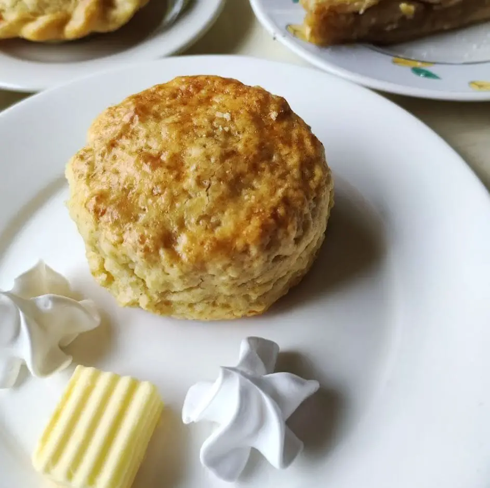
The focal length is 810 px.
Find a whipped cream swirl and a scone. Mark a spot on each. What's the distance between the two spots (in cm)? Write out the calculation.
Whipped cream swirl: pixel (249, 411), depth: about 19.6 cm
Scone: pixel (201, 198), depth: about 20.8 cm
Gap across the image: about 5.4 cm
Depth gap = 20.8 - 19.6 = 1.2 cm
Straight-line distance = sqrt(gap across the image^2 + depth gap^2) = sqrt(5.4^2 + 1.2^2) = 5.5 cm
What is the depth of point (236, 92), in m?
0.23
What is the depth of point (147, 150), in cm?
21.6
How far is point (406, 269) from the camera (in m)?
0.22
